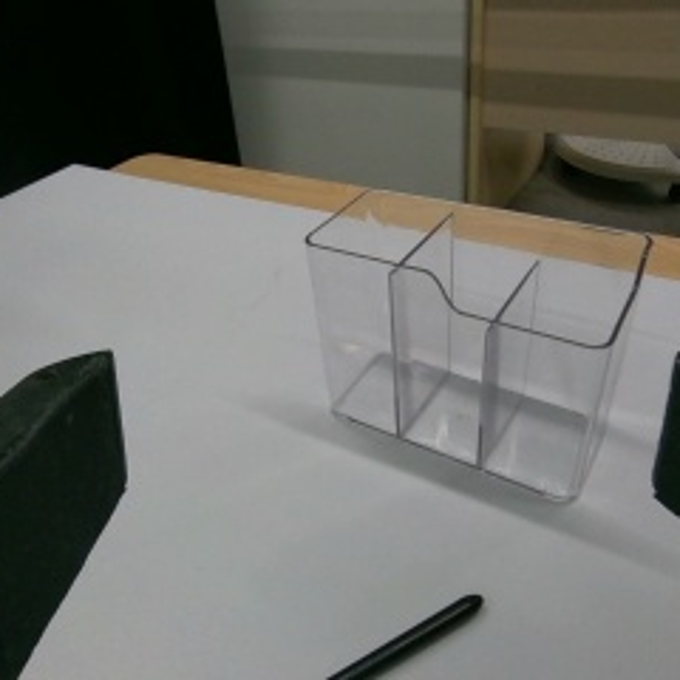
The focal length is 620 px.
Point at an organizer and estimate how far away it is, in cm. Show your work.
Location: (437, 324)
Opposite edges: (315, 294), (614, 371)
Size in the image = √((614 - 315)² + (371 - 294)²) = 309 px
Actual size ≈ 12.6 cm
Distance = focal length × actual size / size in the image = 620 × 12.6 / 309 = 25.3 cm
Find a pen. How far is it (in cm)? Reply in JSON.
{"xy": [457, 613], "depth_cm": 22.6}
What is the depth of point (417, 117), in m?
1.518
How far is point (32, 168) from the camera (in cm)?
142.6
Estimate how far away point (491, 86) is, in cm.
142.0
